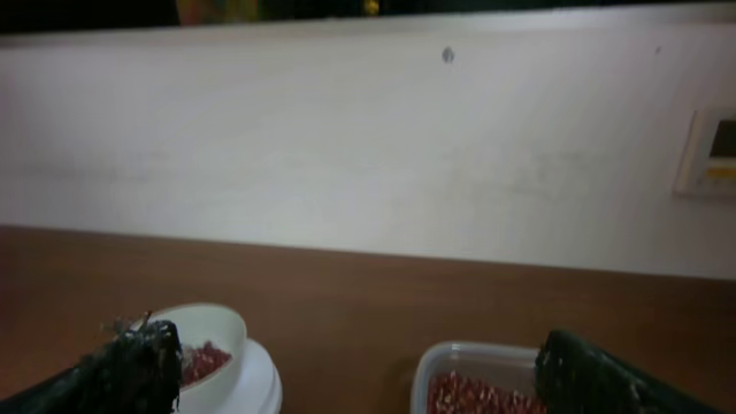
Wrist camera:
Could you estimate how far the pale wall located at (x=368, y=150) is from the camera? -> 62.5 cm
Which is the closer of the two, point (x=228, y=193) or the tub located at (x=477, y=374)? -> The tub located at (x=477, y=374)
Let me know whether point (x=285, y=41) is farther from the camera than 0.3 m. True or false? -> True
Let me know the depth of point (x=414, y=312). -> 51.4 cm
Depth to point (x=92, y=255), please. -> 68.5 cm
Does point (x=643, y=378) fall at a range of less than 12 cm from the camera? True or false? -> True
